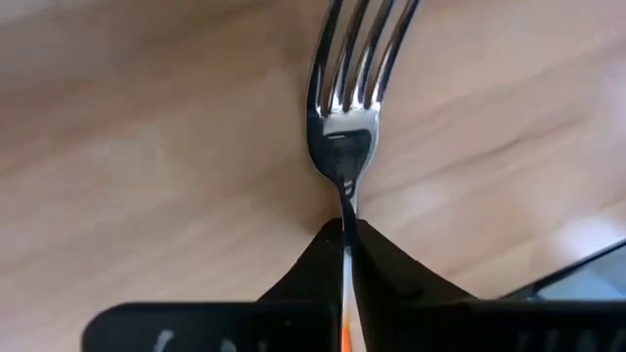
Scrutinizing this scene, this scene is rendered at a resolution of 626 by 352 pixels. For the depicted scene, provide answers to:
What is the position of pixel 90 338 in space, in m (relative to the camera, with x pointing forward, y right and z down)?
(0.036, -0.026, 0.019)

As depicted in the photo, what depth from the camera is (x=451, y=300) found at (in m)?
0.055

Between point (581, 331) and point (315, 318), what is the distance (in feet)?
0.099

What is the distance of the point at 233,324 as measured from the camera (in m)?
0.035

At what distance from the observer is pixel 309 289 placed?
0.060 m

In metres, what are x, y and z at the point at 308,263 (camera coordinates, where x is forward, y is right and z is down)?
(0.071, -0.002, 0.019)

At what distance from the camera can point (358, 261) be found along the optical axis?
0.083m

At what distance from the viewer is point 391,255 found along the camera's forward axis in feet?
0.246

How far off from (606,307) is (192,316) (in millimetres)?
46

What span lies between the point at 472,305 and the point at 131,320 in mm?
38

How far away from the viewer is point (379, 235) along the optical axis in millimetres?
87

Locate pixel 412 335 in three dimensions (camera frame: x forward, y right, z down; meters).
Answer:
(0.051, 0.016, 0.025)

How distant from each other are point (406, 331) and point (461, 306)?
0.065 feet

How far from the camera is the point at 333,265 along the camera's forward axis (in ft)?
0.232

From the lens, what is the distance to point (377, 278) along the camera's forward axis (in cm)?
6.8

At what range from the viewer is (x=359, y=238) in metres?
0.087
